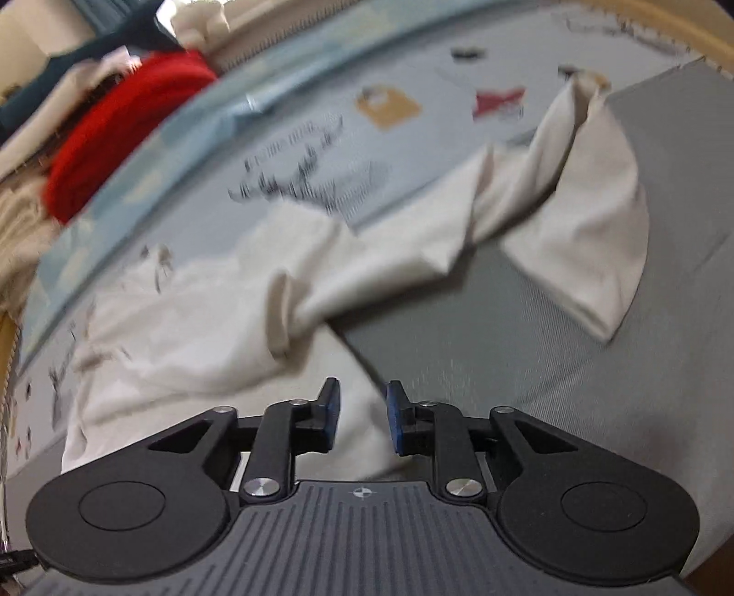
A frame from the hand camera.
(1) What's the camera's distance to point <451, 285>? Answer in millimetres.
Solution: 245mm
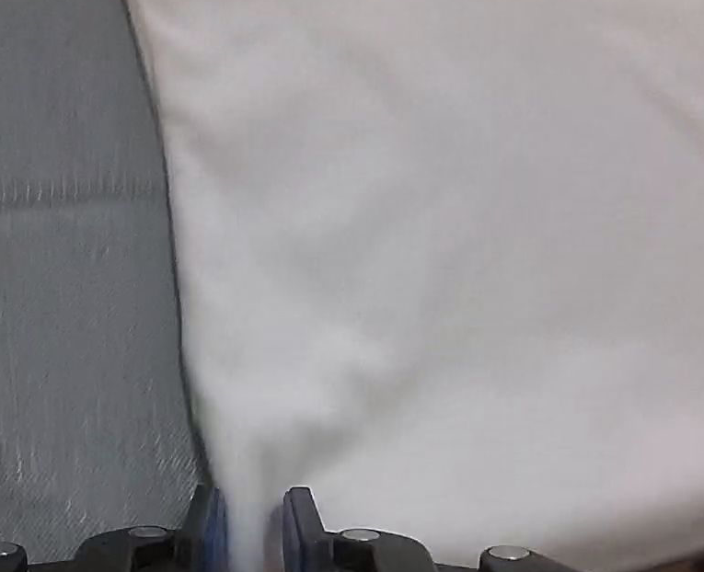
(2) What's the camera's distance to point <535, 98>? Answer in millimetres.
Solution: 287mm
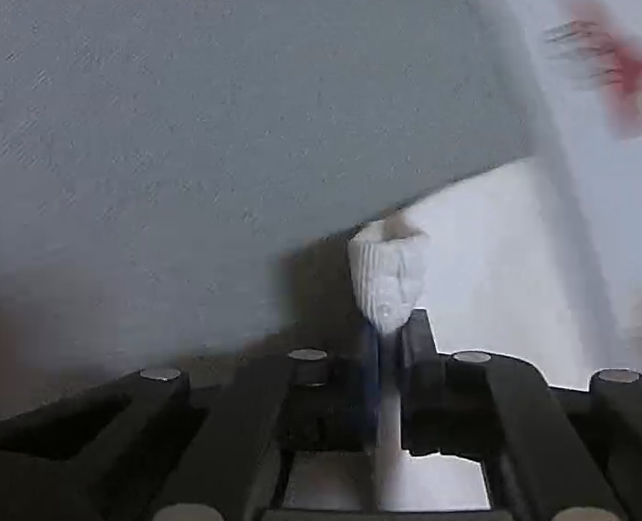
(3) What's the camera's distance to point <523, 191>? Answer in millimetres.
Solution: 249mm
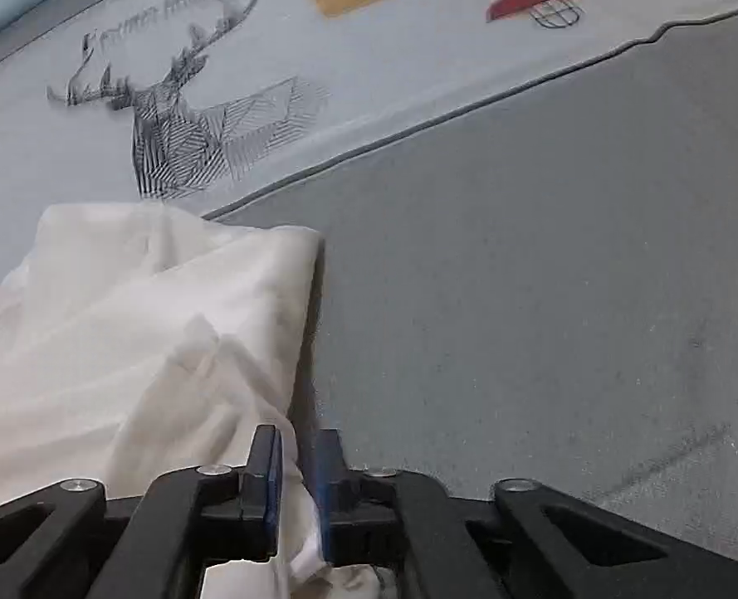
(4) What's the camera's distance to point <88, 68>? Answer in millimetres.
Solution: 436mm
